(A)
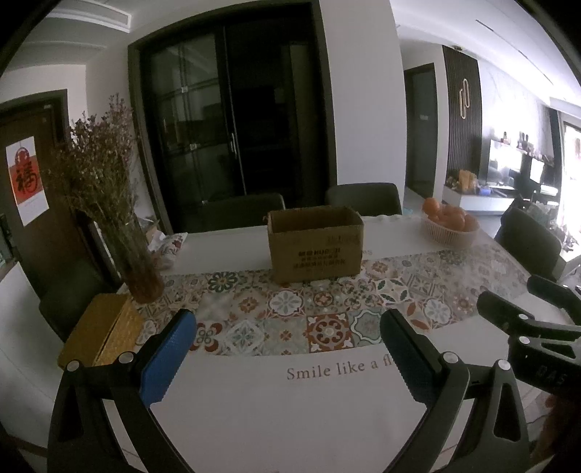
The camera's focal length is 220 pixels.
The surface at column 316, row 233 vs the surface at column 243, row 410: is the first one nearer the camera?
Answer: no
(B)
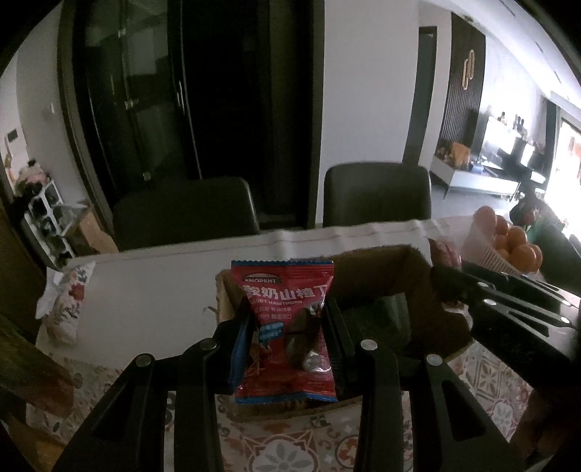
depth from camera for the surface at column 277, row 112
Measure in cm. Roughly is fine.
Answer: 117 cm
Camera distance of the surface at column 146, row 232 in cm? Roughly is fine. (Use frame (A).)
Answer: 164 cm
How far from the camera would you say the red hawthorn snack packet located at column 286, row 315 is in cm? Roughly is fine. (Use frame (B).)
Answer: 10 cm
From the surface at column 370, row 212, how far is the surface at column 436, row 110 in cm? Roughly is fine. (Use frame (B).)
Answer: 249 cm
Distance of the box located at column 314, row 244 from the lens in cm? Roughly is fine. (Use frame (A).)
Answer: 53 cm
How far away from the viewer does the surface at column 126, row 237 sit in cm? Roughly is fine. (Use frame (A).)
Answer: 47 cm
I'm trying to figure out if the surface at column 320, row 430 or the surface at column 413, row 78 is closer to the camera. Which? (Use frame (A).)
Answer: the surface at column 320, row 430
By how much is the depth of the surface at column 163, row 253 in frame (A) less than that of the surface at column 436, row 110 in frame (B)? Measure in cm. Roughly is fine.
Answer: 112 cm
